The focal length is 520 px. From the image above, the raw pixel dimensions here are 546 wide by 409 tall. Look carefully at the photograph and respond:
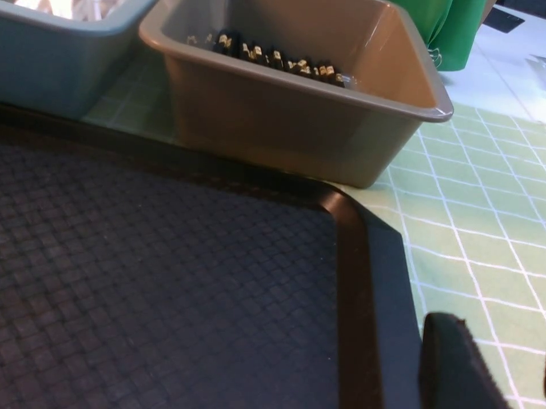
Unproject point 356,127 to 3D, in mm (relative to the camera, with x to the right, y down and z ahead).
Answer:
(60, -55, 369)

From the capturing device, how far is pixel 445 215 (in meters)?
0.417

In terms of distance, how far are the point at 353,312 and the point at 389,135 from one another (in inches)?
5.73

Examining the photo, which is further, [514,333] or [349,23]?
[349,23]

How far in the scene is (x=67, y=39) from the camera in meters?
0.341

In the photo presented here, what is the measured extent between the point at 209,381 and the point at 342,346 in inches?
2.90

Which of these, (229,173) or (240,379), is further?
(229,173)

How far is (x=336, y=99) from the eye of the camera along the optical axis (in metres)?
0.346

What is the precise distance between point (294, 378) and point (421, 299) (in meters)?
0.115

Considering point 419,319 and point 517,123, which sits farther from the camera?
point 517,123

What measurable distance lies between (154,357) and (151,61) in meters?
0.347

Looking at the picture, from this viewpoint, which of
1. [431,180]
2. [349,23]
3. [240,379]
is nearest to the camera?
[240,379]

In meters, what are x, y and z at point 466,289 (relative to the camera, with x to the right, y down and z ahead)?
(0.133, 0.059, 0.347)

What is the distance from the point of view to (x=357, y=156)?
1.290 feet

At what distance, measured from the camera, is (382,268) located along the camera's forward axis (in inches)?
11.83

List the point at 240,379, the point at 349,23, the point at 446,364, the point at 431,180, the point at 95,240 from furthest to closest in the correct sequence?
1. the point at 349,23
2. the point at 431,180
3. the point at 95,240
4. the point at 240,379
5. the point at 446,364

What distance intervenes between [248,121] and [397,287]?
166 mm

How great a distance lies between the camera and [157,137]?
0.420 m

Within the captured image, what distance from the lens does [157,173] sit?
371 mm

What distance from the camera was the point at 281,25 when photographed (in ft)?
1.943

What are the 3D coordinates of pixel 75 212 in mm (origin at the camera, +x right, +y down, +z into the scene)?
(-118, 5, 323)

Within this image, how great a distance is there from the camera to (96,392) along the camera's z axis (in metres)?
0.234

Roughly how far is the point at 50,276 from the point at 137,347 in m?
0.064
